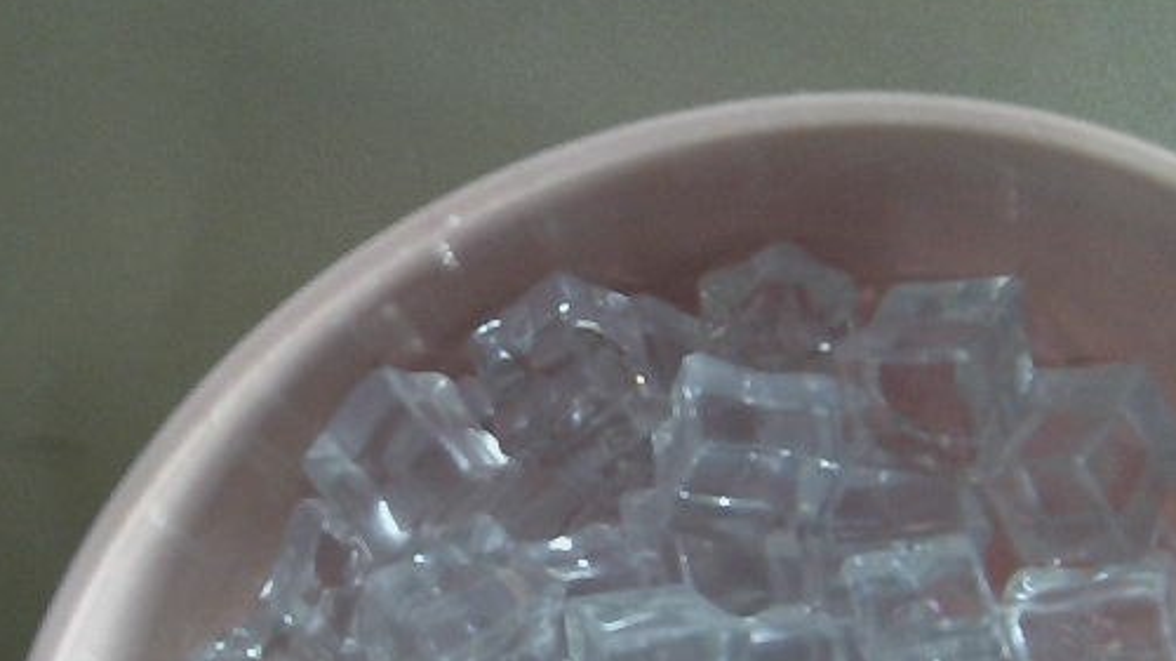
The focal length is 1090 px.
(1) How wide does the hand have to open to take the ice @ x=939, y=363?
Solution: 27mm
